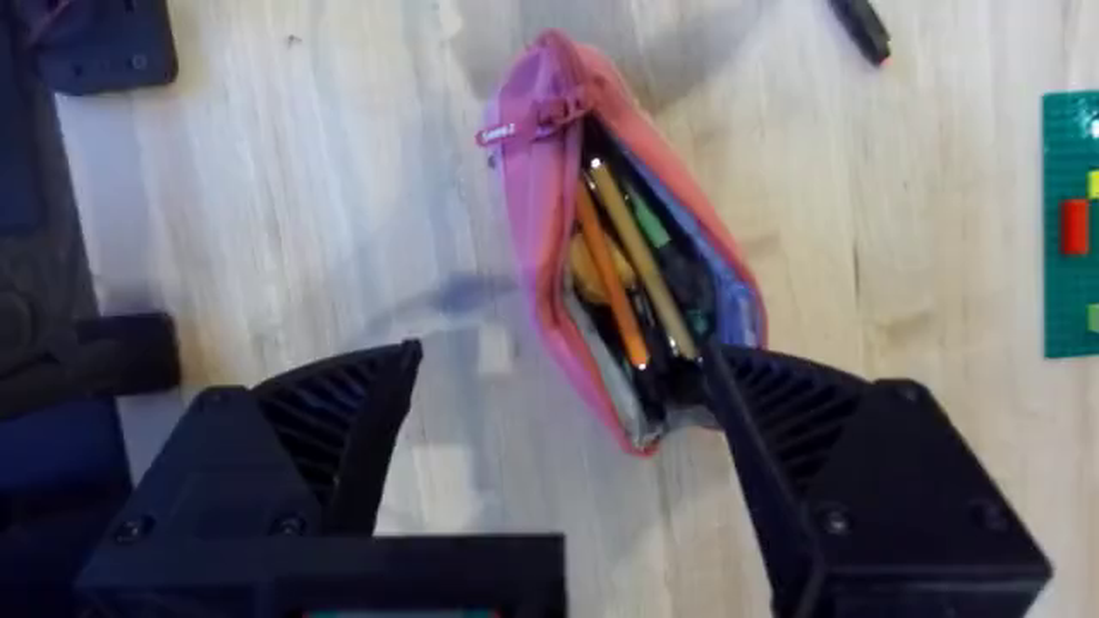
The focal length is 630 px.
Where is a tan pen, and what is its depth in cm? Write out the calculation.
Position in the image: (639, 254)
Opposite edges: (592, 159), (690, 359)
Apparent size = sqrt((690 - 592)**2 + (359 - 159)**2) = 223 px
Actual size ~ 11.9 cm
Distance = focal length * actual size / apparent size = 630 * 11.9 / 223 = 33.6 cm
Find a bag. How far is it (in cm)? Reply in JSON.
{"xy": [570, 136], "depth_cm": 27.8}
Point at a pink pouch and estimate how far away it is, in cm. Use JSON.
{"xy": [562, 91], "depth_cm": 27.6}
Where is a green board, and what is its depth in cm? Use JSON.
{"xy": [1070, 109], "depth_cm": 37.3}
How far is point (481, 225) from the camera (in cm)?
36.9
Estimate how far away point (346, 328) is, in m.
0.372
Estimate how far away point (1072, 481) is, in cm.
39.7
